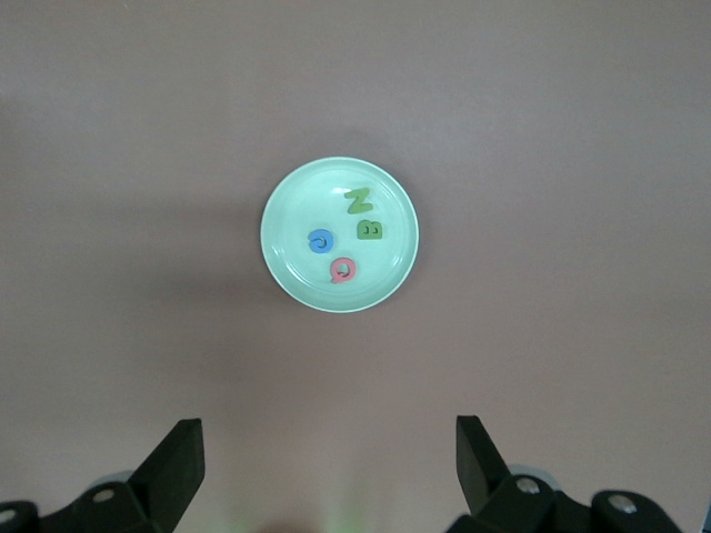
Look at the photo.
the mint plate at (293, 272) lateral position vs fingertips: Left 3 inches
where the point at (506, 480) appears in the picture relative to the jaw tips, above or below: Below
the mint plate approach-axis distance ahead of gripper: 16 inches
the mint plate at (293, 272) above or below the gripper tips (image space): Above
